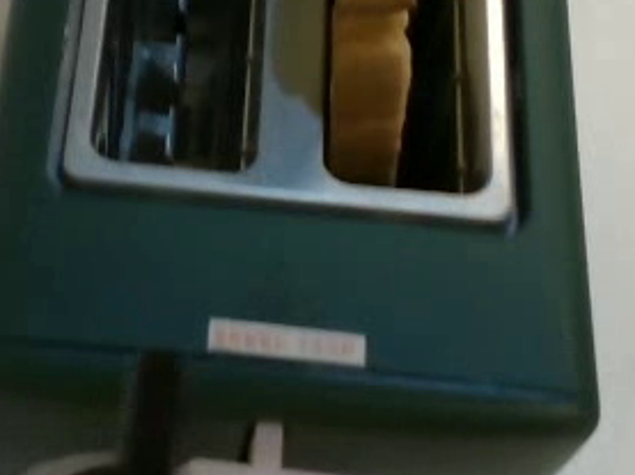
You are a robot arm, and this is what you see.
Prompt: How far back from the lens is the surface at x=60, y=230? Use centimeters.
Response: 26.4 centimeters

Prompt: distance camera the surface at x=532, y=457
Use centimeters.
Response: 28.0 centimeters

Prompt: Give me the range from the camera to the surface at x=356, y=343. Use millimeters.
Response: 264 millimeters

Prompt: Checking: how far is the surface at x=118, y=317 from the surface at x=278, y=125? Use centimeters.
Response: 5.5 centimeters

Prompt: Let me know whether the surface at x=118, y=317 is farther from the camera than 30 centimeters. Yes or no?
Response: No

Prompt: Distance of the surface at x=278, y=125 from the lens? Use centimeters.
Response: 28.4 centimeters

